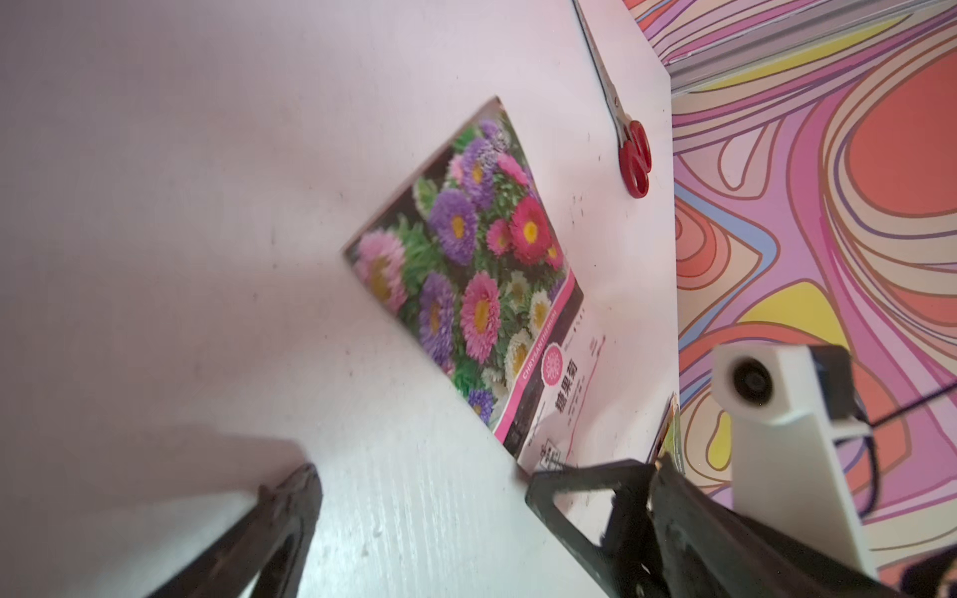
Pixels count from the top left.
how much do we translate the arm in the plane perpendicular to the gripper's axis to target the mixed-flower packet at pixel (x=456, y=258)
Left: 0.010 meters and up: 0.037 meters.
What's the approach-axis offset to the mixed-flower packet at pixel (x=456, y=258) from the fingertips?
0.069 meters.
